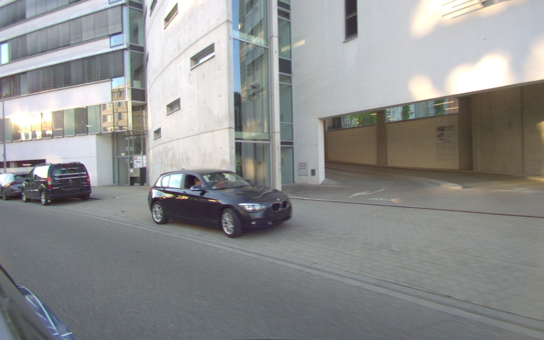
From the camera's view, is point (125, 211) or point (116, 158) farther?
point (116, 158)

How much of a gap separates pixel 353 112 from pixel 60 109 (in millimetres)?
23358

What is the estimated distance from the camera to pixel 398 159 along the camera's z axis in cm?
2129

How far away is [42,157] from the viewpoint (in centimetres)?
2436

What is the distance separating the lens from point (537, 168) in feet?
41.6

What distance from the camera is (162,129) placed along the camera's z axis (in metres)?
16.2

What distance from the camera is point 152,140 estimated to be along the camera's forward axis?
60.2ft

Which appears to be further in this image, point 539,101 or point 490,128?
point 490,128

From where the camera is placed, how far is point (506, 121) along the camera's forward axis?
14200mm

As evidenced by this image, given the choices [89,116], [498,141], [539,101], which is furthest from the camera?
[89,116]

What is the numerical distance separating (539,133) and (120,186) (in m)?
26.0

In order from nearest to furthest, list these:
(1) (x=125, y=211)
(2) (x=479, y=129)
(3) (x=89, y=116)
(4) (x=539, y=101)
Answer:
(1) (x=125, y=211) → (4) (x=539, y=101) → (2) (x=479, y=129) → (3) (x=89, y=116)

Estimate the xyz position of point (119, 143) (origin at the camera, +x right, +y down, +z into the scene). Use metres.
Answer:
(-12.65, -2.10, 24.08)

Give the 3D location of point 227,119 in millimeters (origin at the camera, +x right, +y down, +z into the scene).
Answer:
(-1559, -1830, 10832)

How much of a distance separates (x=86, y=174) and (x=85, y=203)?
146cm

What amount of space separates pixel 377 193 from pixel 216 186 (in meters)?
6.80

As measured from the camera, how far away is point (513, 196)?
335 inches

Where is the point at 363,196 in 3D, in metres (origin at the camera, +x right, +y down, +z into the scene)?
(3.63, 1.02, 10.72)

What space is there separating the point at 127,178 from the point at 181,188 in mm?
19360

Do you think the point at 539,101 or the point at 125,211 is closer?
the point at 125,211

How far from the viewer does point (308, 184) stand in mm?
15740

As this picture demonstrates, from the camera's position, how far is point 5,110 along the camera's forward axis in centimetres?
2592

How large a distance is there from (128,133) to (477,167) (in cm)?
2427
